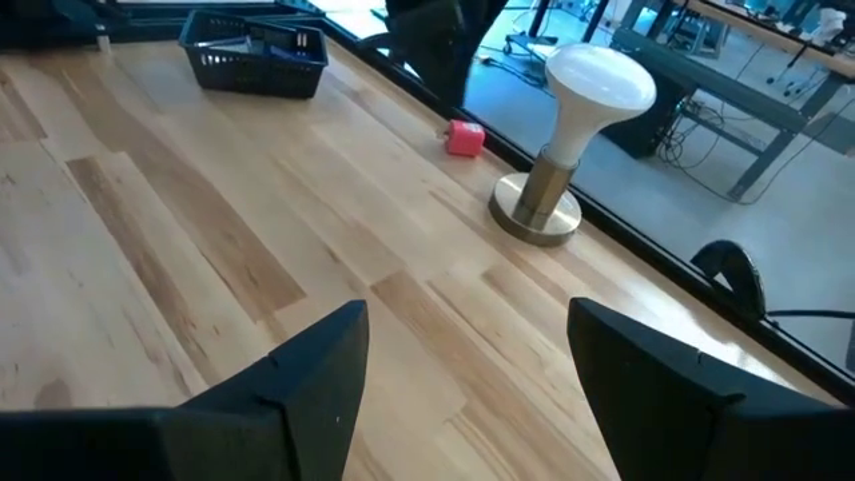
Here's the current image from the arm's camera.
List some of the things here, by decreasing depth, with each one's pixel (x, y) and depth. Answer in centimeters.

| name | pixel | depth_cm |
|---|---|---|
| black plastic basket | [287, 60] | 49.6 |
| metal lamp base | [555, 227] | 44.5 |
| wooden workbench | [160, 234] | 33.7 |
| white light bulb | [595, 88] | 33.7 |

